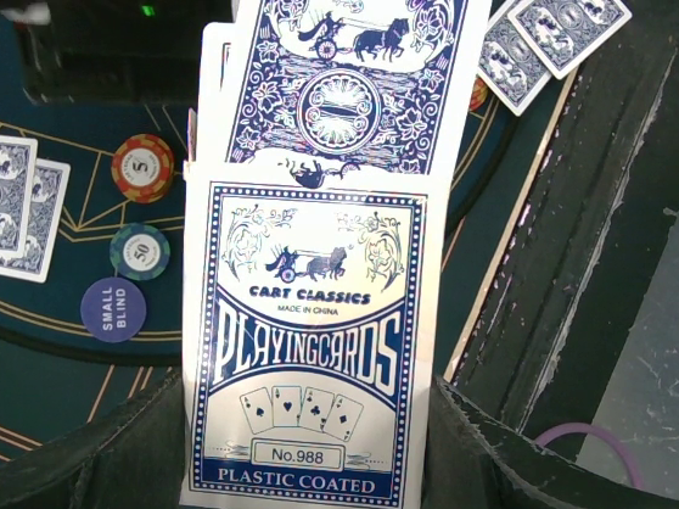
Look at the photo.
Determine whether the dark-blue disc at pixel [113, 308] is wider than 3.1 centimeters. Yes.
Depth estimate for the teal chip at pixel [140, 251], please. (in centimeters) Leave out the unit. 37.2
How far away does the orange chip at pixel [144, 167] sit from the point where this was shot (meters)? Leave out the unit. 0.360
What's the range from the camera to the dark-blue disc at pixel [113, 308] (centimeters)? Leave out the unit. 37.6
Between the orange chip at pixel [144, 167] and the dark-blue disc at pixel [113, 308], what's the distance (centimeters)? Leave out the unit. 10.3
